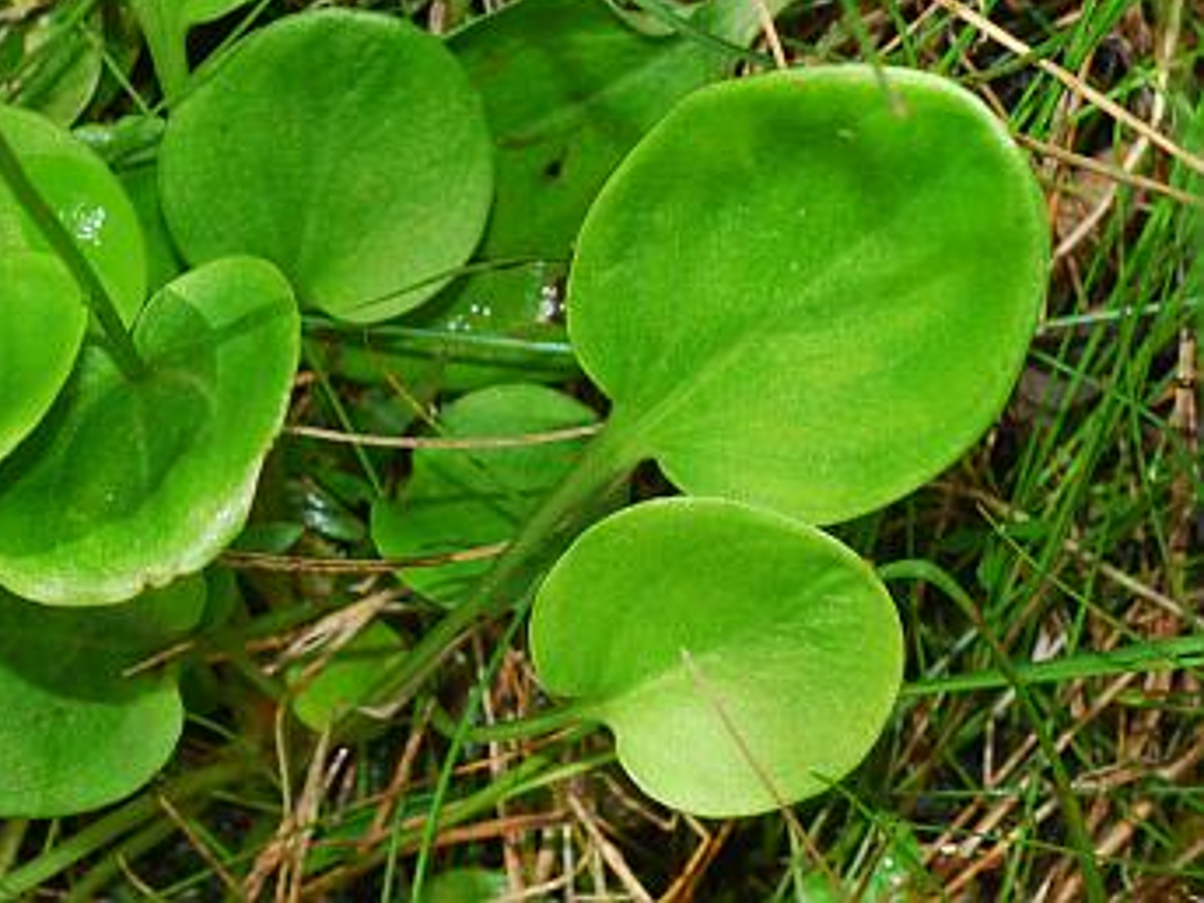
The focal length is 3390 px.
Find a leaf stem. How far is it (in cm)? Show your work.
Position in the image: (512, 565)
Edges: (372, 715), (628, 432)
Size in pixels = √((628 − 372)² + (715 − 432)²) = 382 px
Real size ≈ 3.2 cm
Distance from the camera = focal length × real size ÷ size in pixels = 3390 × 3.2 ÷ 382 = 28.4 cm
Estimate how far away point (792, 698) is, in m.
0.274
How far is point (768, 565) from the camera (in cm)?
27.0
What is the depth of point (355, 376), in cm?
30.6
